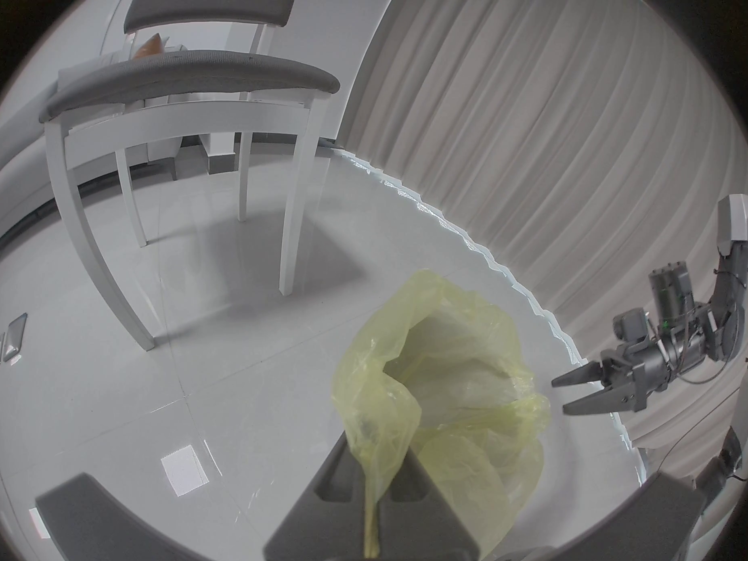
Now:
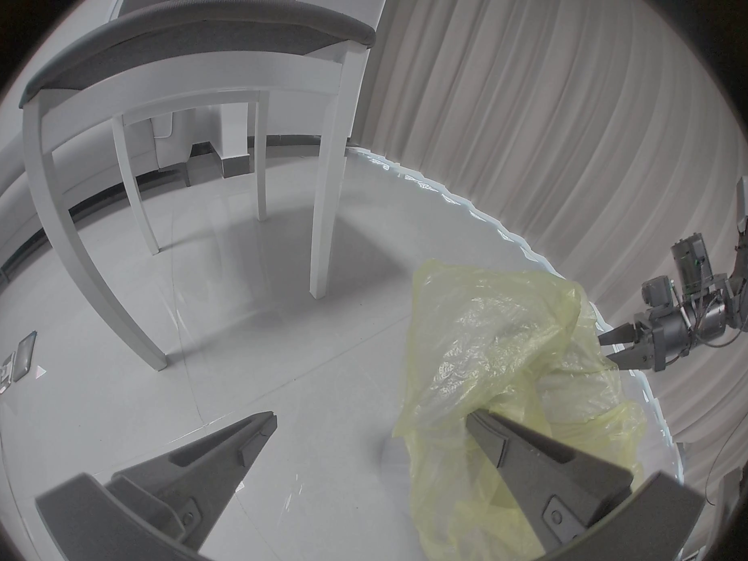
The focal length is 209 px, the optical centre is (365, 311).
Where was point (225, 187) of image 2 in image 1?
[209, 183]
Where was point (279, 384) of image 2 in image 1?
[248, 364]
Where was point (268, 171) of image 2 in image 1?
[252, 171]
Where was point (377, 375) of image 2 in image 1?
[330, 362]
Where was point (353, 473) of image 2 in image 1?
[304, 440]
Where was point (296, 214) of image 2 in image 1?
[273, 216]
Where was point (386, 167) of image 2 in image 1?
[368, 172]
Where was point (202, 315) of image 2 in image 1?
[185, 304]
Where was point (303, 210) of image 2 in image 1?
[280, 213]
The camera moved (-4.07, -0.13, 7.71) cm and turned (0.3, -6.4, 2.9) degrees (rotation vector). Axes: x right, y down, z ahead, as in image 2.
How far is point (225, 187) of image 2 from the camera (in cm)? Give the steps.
Same point in image 1: (209, 183)
Lens distortion: too large to triangulate
Depth by eye: about 70.4 cm
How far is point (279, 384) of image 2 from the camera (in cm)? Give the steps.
Same point in image 1: (248, 364)
Lens distortion: too large to triangulate
Depth by eye: about 30.9 cm
